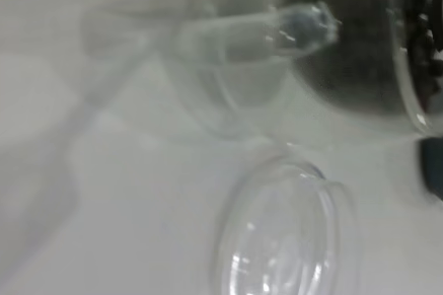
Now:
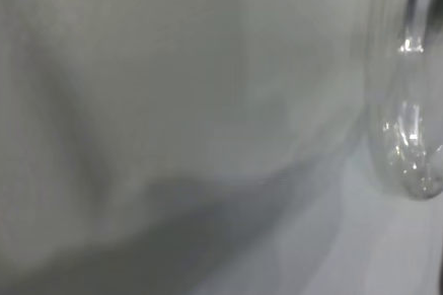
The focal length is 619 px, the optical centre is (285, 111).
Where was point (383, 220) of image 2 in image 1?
out of view
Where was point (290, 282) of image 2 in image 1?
out of view
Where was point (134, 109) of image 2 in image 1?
out of view
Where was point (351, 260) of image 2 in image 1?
out of view
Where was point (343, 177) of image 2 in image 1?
out of view
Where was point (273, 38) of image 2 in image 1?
out of view
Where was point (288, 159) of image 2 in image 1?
out of view
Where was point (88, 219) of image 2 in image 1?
out of view
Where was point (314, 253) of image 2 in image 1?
out of view
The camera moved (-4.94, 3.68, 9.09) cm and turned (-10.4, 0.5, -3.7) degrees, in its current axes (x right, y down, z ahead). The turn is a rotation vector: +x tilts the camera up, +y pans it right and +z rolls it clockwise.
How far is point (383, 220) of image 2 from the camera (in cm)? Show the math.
Match in image 1: out of view, so can't triangulate
Estimated depth ≈ 18.2 cm
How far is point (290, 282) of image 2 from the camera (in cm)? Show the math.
Match in image 1: out of view, so can't triangulate
Estimated depth ≈ 13.6 cm
